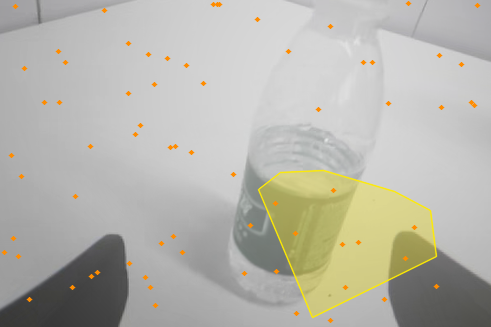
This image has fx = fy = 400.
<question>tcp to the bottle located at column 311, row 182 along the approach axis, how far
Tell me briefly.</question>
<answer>Approx. 2.1 in.</answer>
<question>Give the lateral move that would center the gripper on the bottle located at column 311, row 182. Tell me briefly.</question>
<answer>0.9 in to the right or so.</answer>
